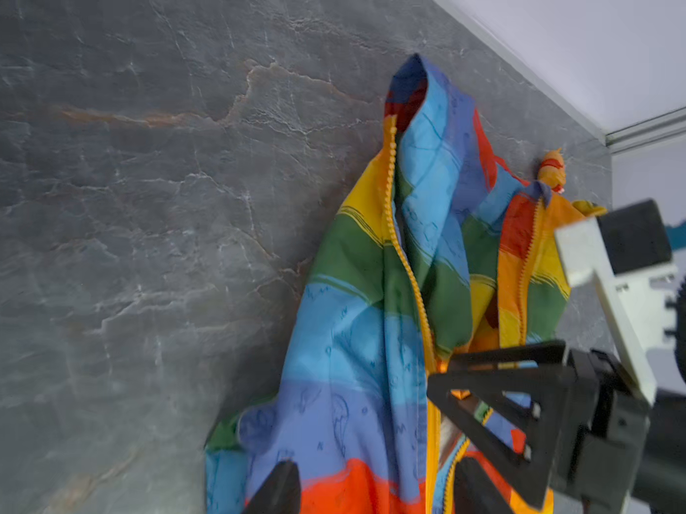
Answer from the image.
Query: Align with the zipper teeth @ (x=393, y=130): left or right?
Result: Right.
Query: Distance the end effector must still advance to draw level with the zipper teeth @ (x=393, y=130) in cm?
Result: About 14.9 centimetres.
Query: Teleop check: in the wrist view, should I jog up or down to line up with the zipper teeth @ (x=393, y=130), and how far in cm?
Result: Up: 7.9 centimetres.
